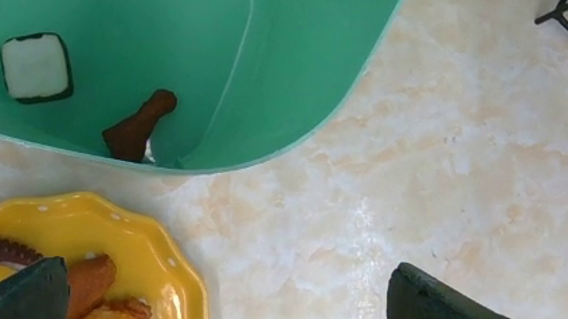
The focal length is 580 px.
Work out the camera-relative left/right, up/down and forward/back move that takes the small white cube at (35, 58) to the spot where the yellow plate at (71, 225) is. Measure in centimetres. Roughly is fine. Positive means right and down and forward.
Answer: 2, 11, 1
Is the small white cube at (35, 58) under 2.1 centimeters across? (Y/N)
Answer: N.
